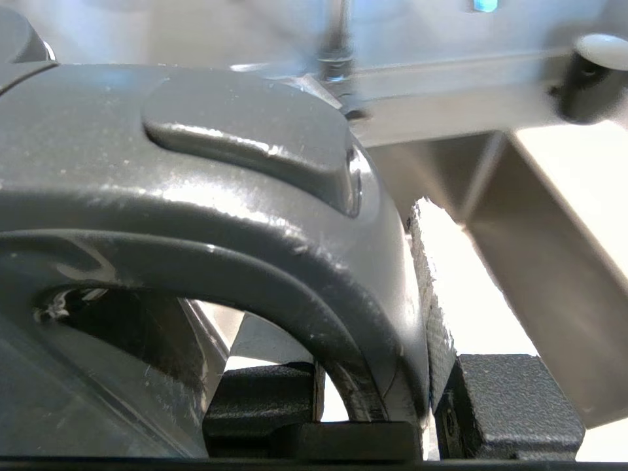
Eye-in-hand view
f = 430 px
Operator: How far is point (593, 335) to point (553, 135) (cm)?
Robot: 27.9
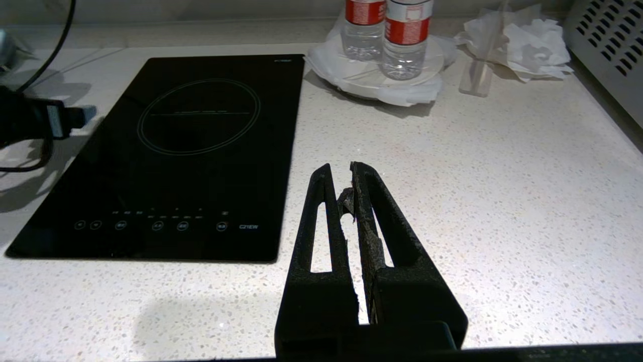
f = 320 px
Operator: How far is point (172, 323) to point (145, 338) (cm)?
Robot: 2.5
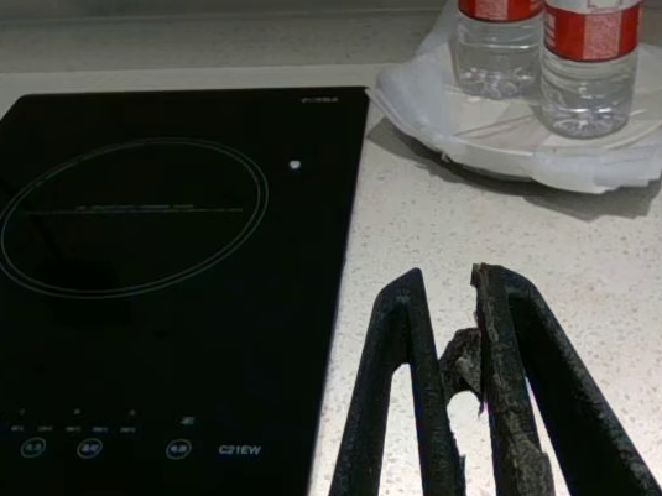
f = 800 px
Operator: How far is point (160, 376) to point (254, 475) (cm)?
Robot: 9.2
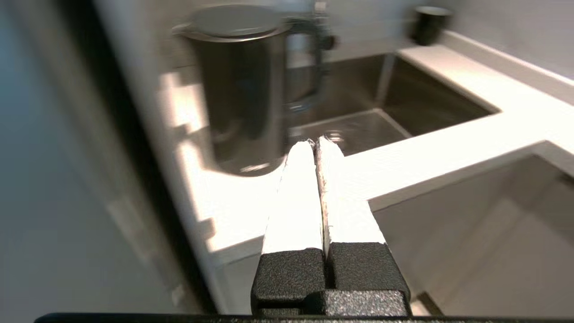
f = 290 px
Operator: How far is point (464, 72) to point (449, 295) (cm)?
Robot: 71.4
